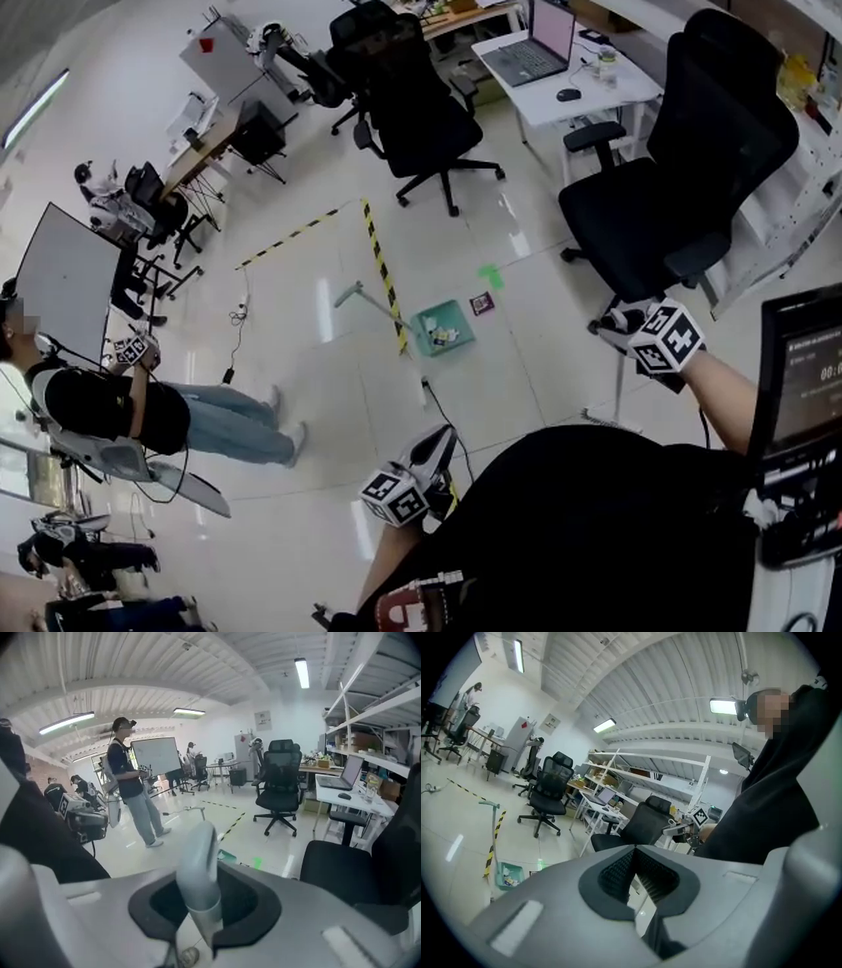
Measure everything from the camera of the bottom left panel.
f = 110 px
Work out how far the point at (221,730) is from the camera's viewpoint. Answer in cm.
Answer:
412.2 centimetres
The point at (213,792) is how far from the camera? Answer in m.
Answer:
3.359 metres
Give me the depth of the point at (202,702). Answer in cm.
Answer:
344.4 centimetres
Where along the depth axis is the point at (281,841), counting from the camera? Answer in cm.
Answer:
124.6 centimetres
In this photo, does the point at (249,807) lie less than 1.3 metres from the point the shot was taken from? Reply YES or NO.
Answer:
NO
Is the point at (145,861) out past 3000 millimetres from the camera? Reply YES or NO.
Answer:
NO
